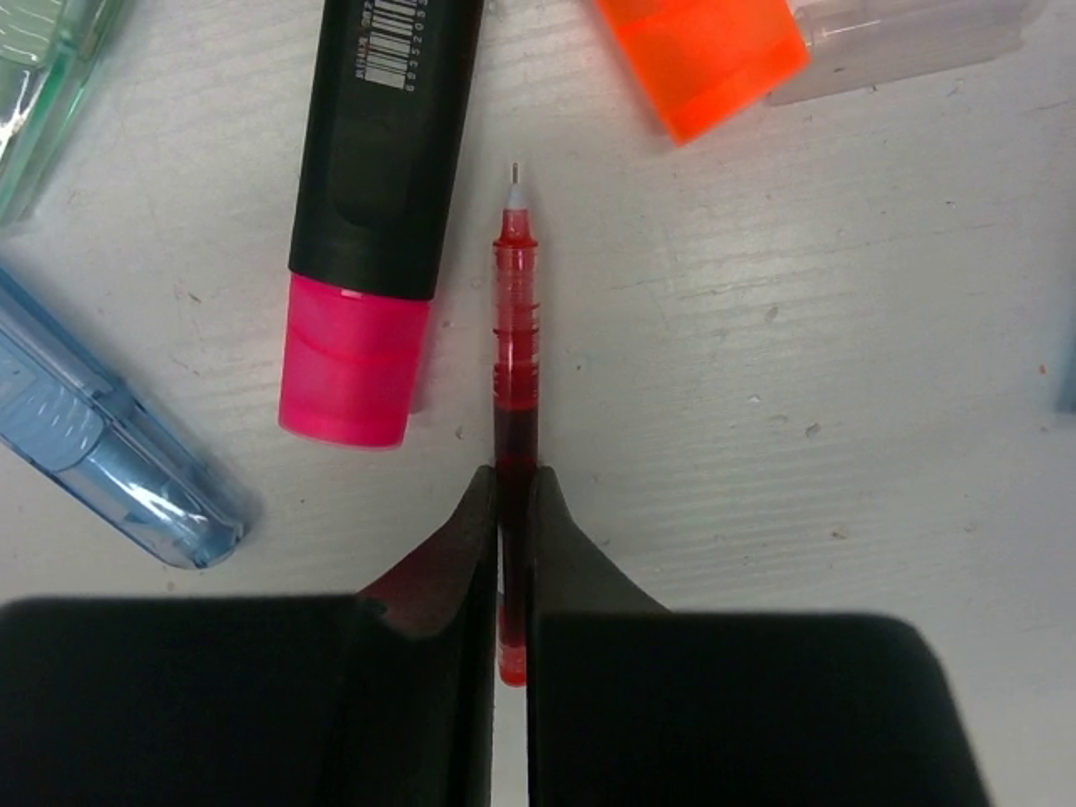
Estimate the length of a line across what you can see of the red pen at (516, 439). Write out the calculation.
Physical size: about 11.9 cm
Opposite edges: (516, 165), (516, 685)
Size in pixels = 685 - 165 = 520 px
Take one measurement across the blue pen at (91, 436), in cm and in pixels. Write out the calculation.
Physical size: about 2.4 cm
Opposite edges: (53, 478), (132, 393)
Size in pixels = sqrt((132 - 53)^2 + (478 - 393)^2) = 116 px
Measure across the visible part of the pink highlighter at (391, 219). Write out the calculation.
Physical size: about 2.6 cm
Opposite edges: (297, 206), (444, 227)
Size in pixels = sqrt((444 - 297)^2 + (227 - 206)^2) = 148 px
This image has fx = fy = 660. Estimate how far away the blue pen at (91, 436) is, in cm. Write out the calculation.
Distance from the camera = focal length * physical size / size in pixels = 660 * 2.4 / 116 = 13.7 cm
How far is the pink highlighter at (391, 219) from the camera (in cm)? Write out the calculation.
Distance from the camera = focal length * physical size / size in pixels = 660 * 2.6 / 148 = 11.6 cm
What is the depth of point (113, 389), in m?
0.136
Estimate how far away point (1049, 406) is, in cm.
14.5
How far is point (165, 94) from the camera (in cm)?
12.0
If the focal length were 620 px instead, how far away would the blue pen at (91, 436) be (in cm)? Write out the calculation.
Distance from the camera = focal length * physical size / size in pixels = 620 * 2.4 / 116 = 12.8 cm
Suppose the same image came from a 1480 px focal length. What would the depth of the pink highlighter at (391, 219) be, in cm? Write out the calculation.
Distance from the camera = focal length * physical size / size in pixels = 1480 * 2.6 / 148 = 26.0 cm
